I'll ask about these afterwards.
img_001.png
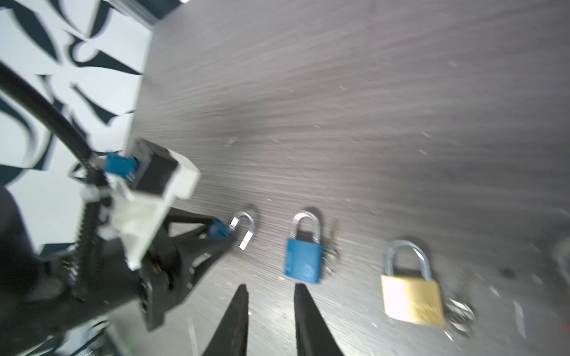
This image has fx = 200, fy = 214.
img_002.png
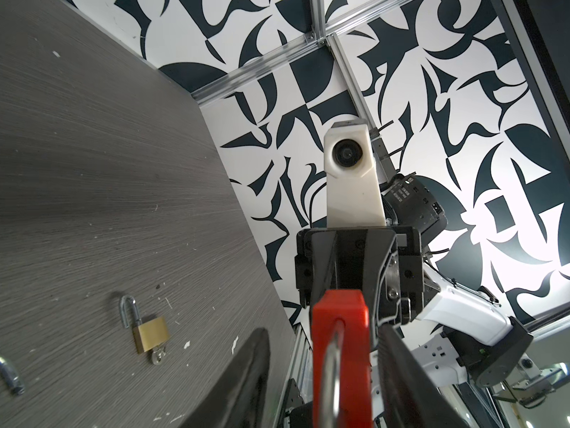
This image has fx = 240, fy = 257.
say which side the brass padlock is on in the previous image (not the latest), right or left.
Right
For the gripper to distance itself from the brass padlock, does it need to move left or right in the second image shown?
Right
